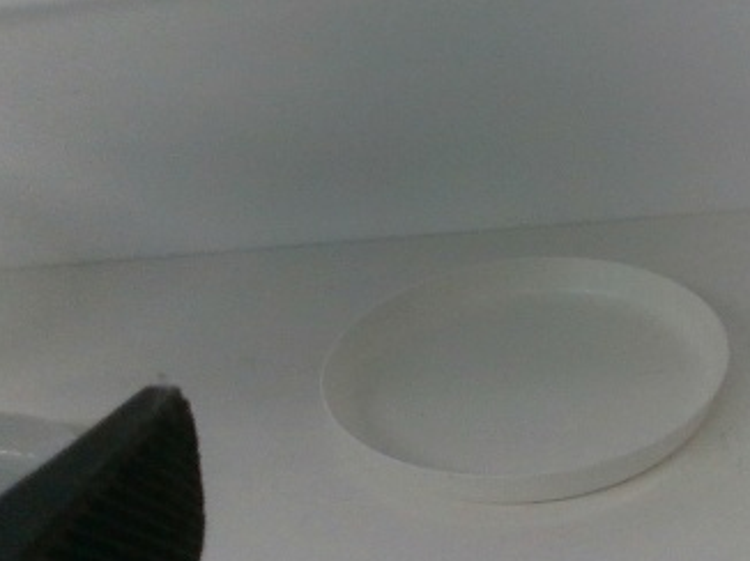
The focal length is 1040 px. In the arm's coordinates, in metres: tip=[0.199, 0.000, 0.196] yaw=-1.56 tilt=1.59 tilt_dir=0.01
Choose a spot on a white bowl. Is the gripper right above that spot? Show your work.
White bowl: at (527, 378)
Spot straight below the gripper: below the picture
Offset right in the picture ~ 0.002 m
Offset up in the picture ~ 0.323 m
Picture right, in the arm's axes = (cos(yaw), sin(yaw)) = (cos(-1.56), sin(-1.56)) = (0.011, -1.000)
Picture up, in the arm's axes = (-sin(yaw), cos(yaw)) = (1.000, 0.011)
Move = offset right * picture right + offset up * picture up = 0.002 * (0.011, -1.000) + 0.323 * (1.000, 0.011) = (0.323, 0.002) m
Target = tip + move = (0.199, 0.000) + (0.323, 0.002) = (0.522, 0.002) m
Distance to move = sqrt(0.323**2 + 0.002**2) = 0.323 m
Lined up (within 0.02 m)? 0.323 >= 0.02, so no
